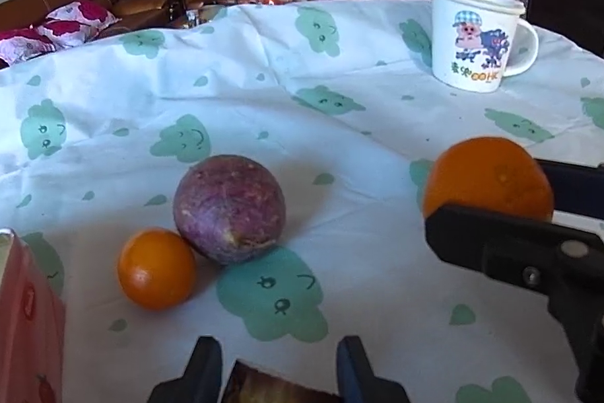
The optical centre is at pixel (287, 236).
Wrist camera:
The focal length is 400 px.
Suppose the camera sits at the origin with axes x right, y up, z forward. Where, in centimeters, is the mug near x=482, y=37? [18.8, 19.3, 30.2]
